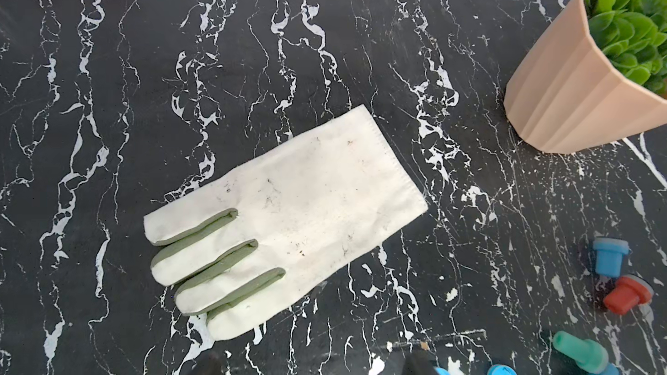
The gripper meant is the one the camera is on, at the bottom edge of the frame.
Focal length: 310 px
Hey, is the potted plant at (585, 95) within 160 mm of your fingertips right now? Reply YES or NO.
NO
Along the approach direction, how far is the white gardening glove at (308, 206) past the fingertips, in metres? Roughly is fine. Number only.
0.20
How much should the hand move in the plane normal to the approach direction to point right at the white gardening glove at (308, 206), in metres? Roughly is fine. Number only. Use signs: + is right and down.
(-0.01, 0.06)
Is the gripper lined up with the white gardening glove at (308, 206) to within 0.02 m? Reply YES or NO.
NO
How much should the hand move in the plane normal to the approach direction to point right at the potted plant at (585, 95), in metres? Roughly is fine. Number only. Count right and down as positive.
(0.23, -0.04)
